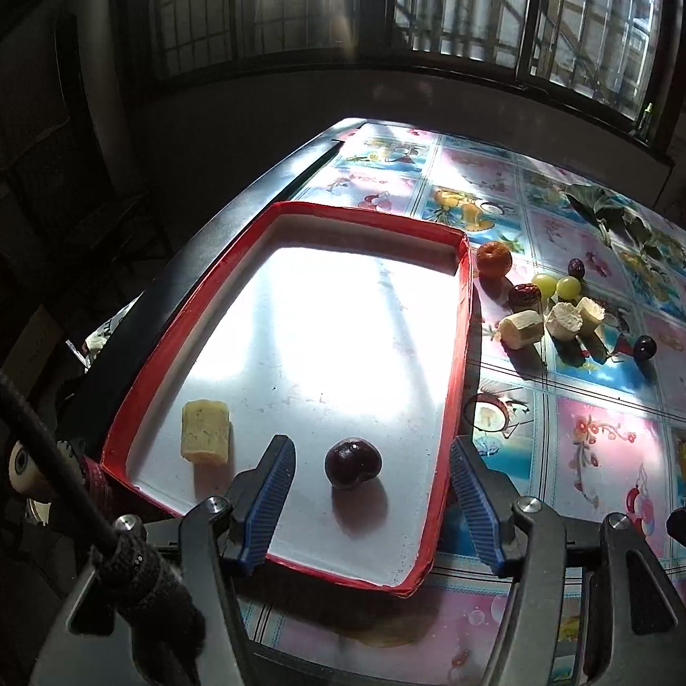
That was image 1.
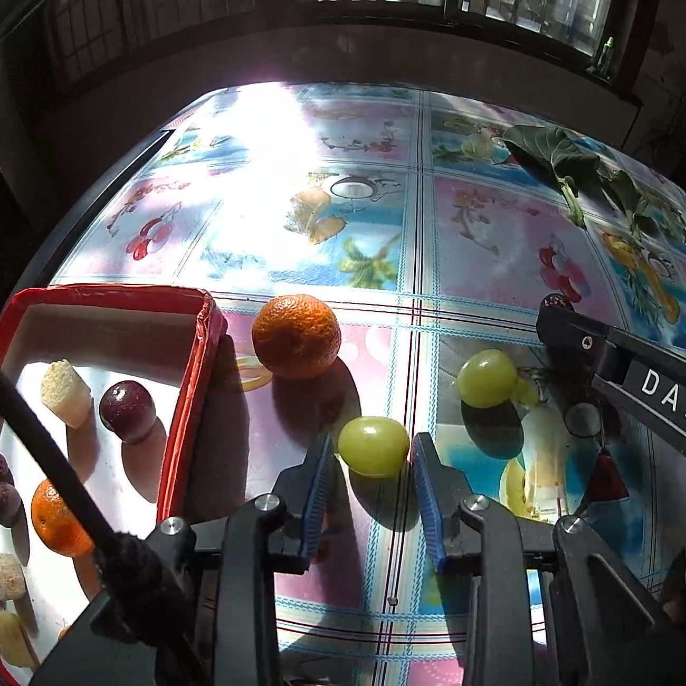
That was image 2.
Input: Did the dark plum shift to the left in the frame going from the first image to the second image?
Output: yes
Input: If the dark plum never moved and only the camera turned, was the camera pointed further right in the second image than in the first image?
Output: yes
